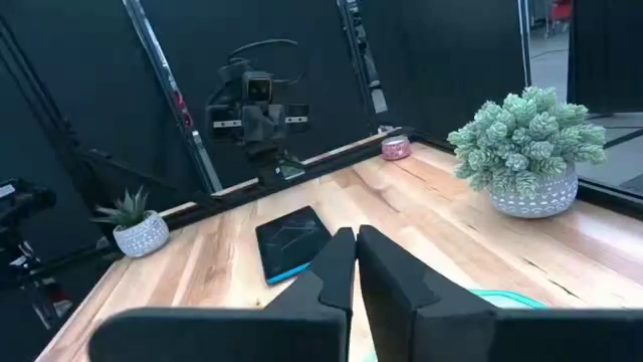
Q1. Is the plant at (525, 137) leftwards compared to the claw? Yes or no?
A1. No

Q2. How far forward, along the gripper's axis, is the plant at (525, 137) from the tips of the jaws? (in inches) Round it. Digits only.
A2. 9

